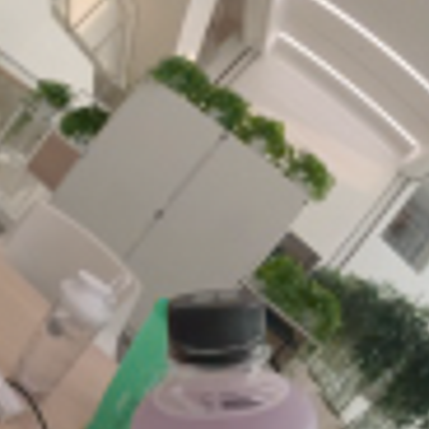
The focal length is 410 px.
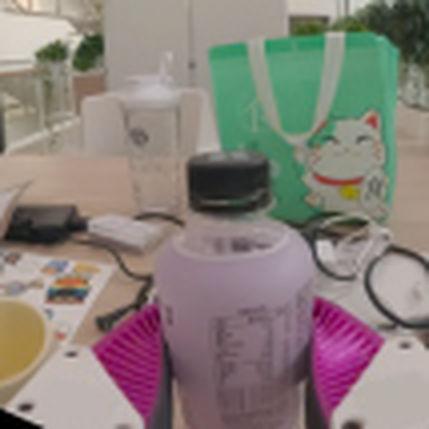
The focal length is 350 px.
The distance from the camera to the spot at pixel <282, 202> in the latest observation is 1.6 ft.
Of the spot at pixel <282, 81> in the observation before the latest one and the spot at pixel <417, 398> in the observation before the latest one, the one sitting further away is the spot at pixel <282, 81> in the observation before the latest one.
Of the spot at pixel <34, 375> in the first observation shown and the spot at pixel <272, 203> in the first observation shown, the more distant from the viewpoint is the spot at pixel <272, 203> in the first observation shown.
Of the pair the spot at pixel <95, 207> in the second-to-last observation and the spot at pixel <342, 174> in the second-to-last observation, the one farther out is the spot at pixel <342, 174> in the second-to-last observation.
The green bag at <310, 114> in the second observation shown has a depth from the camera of 1.4 ft.
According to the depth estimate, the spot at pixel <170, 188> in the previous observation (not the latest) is 9.7 ft from the camera.
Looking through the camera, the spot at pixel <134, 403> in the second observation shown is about 0.3 ft away.
